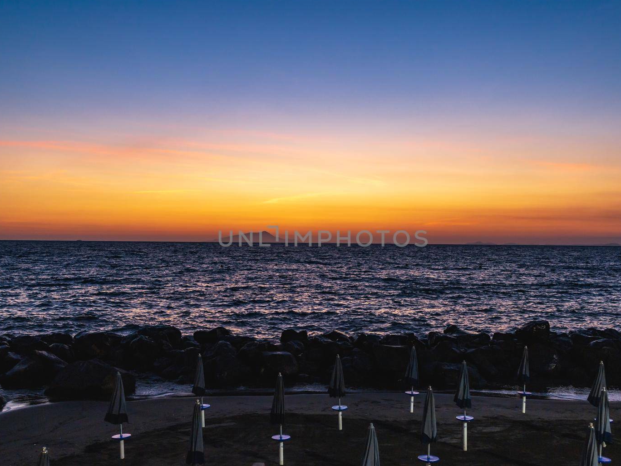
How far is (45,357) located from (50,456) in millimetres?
8941

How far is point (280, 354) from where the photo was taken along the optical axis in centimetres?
2021

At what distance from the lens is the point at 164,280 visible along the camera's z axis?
70692 millimetres

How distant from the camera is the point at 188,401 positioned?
1604 cm

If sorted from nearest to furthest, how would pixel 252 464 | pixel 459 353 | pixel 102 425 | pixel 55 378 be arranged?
pixel 252 464, pixel 102 425, pixel 55 378, pixel 459 353

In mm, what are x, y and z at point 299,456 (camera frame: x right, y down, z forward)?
(-249, 5274, 11461)

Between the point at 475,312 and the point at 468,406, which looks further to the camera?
the point at 475,312

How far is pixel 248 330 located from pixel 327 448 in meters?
23.0

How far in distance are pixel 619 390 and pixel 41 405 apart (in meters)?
20.7

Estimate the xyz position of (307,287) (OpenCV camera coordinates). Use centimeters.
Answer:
(-42, 708, 6272)

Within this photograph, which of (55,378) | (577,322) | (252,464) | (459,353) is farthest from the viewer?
(577,322)

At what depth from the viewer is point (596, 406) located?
46.4ft

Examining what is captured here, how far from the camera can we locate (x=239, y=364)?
19.6m

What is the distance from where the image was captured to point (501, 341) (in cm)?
2295

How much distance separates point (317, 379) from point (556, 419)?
909 cm

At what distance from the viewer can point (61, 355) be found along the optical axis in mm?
22706

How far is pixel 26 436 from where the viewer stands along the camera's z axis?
13.2 m

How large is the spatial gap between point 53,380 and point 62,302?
33.6 metres

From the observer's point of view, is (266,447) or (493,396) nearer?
(266,447)

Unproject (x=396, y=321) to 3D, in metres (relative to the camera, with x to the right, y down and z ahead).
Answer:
(6.66, 6.89, 37.71)

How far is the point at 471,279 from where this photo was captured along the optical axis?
7658 centimetres

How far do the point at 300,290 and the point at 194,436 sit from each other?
1984 inches
